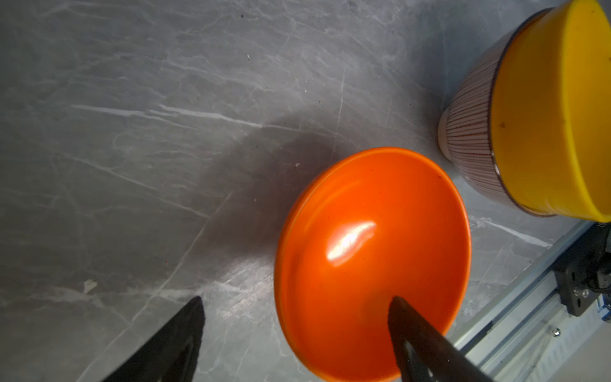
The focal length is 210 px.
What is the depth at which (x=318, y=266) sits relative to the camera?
132mm

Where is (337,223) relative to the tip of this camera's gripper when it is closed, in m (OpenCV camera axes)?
(0.024, -0.029, 0.039)

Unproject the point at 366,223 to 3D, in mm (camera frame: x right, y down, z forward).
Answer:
(44, 22, 140)

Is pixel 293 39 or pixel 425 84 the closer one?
pixel 293 39

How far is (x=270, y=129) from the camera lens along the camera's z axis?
142 mm

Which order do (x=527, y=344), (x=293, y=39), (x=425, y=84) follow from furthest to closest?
(x=527, y=344) > (x=425, y=84) > (x=293, y=39)

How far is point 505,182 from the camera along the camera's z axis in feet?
0.393

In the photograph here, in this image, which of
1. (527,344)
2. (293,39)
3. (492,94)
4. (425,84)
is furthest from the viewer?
(527,344)

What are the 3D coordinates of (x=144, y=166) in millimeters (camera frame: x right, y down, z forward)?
(-89, -11, 123)

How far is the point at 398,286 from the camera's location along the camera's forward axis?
0.140 meters

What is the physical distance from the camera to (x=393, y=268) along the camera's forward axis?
5.63 inches

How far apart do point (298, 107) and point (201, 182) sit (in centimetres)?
7.8

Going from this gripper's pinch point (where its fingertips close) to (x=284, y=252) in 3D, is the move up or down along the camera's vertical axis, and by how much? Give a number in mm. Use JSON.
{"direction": "up", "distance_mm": 23}

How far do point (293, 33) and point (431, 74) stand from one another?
11.7 centimetres

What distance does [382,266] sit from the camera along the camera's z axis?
14.4 cm

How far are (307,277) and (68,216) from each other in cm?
13.3

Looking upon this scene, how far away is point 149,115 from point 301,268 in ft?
0.388

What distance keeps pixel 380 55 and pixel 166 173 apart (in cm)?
16.8

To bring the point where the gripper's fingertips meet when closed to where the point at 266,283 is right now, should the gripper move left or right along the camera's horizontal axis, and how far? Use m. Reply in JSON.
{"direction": "left", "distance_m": 0.023}

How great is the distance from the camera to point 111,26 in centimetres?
11.4

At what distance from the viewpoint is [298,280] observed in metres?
0.117

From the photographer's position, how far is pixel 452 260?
12.4 centimetres

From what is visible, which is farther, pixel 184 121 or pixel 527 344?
pixel 527 344

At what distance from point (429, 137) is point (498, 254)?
13.7 cm

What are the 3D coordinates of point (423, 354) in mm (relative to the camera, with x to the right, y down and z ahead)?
(44, 55, 76)

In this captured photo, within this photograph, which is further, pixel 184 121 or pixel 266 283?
pixel 266 283

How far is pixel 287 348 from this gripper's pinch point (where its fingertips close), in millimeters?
84
